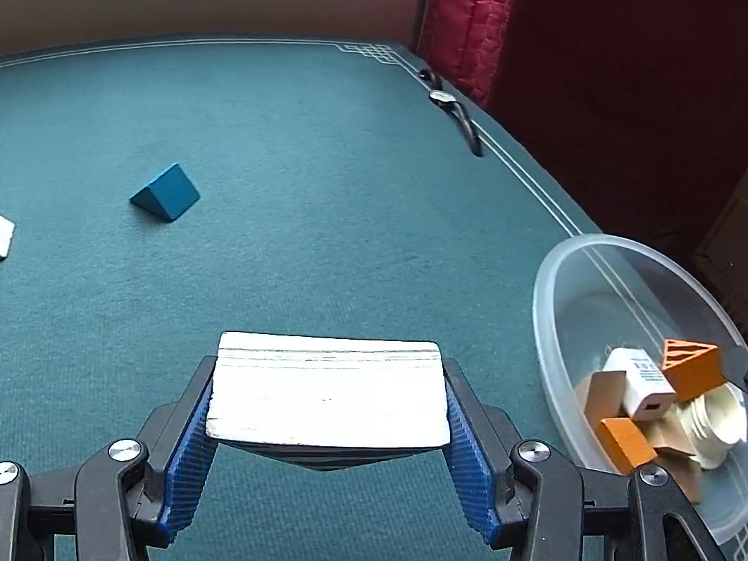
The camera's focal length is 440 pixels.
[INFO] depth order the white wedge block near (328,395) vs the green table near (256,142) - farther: green table
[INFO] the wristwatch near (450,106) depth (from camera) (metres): 0.433
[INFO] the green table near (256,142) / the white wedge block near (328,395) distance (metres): 0.265
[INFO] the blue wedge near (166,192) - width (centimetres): 3.4
